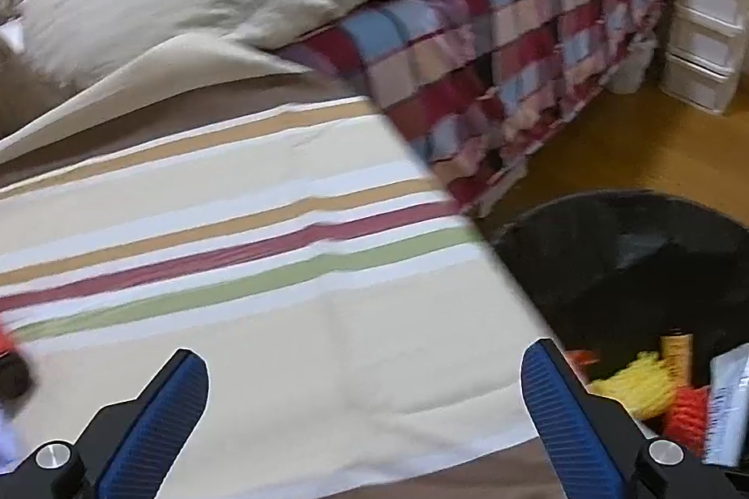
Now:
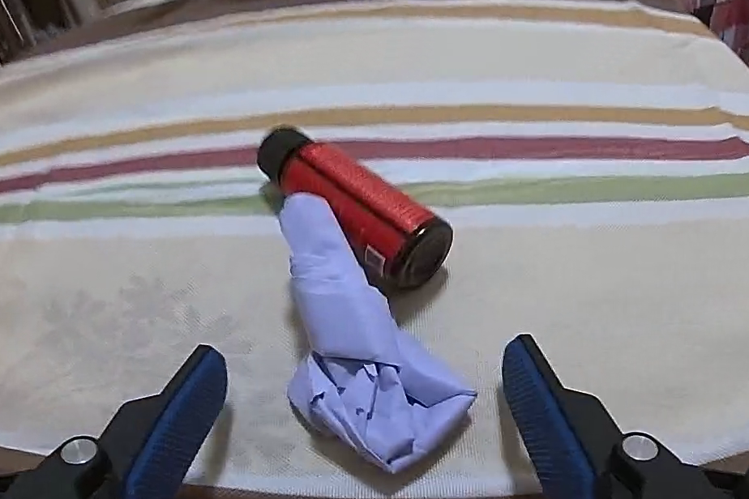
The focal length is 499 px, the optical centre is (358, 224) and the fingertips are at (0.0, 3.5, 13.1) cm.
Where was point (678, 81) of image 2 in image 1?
[282, 180]
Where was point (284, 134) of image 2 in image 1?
out of view
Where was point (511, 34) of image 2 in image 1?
[157, 172]
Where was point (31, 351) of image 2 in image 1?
out of view
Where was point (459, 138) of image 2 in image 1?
[80, 280]
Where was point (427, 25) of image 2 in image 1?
[93, 182]
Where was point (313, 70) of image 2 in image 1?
[10, 240]
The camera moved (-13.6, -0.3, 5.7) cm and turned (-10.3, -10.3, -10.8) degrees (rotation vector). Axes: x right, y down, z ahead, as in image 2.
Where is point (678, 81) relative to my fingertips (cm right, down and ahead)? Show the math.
In image 1: (282, 180)
Lens distortion: too large to triangulate
Depth by eye ~ 19.5 cm
Right of the camera ~ 15.3 cm
Down from the camera ~ -6.9 cm
From the fingertips = (right, down, depth) - fingertips = (15.3, -6.9, 19.5) - (0.0, 3.5, 13.1) = (15.3, -10.4, 6.4) cm
Would the fingertips close on that exact spot? no
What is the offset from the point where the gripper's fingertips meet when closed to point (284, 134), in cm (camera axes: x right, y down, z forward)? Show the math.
In image 1: out of view, so can't triangulate
Depth by eye ~ 16.3 cm
Right of the camera = (x - centre x) * depth / focal length = (284 - 358) * 16.3 / 499 = -2.4 cm
Down from the camera = (y - centre y) * depth / focal length = (134 - 224) * 16.3 / 499 = -2.9 cm
From the fingertips = (right, down, depth) - fingertips = (-2.4, -2.9, 16.3) - (0.0, 3.5, 13.1) = (-2.4, -6.4, 3.2) cm
Would the fingertips close on that exact spot? no
